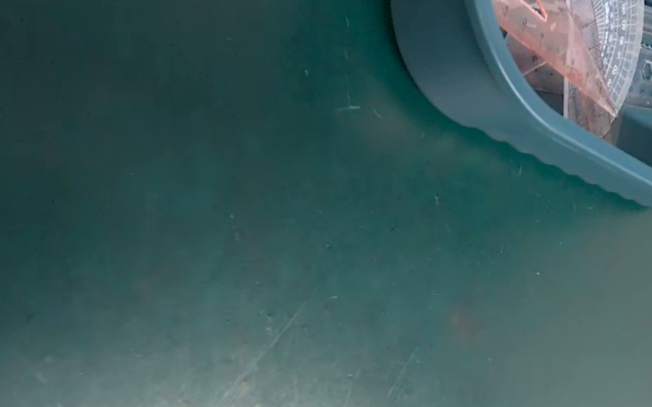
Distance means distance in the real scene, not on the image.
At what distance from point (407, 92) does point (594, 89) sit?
0.092 meters

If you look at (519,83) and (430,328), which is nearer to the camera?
(519,83)

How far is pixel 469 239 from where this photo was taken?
0.714ft

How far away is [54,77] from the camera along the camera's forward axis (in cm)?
16.7

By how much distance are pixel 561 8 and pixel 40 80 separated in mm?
181

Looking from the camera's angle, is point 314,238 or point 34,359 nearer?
point 34,359

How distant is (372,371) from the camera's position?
0.654ft

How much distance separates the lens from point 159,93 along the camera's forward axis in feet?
0.576

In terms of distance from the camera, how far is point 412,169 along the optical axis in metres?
0.207

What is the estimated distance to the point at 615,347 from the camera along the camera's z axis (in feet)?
0.838

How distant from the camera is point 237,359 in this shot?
181mm

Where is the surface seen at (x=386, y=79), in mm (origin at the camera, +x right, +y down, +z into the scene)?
(24, -43, 203)

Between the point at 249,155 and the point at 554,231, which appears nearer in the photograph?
the point at 249,155

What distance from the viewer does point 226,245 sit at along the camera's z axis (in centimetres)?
18.1

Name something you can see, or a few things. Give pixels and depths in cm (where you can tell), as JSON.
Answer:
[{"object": "clear protractor", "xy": [602, 33]}, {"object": "bare mat", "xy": [117, 236], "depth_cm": 17.0}]

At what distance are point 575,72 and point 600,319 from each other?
121 millimetres

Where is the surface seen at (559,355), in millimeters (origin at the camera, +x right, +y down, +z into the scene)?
(117, 71, 238)
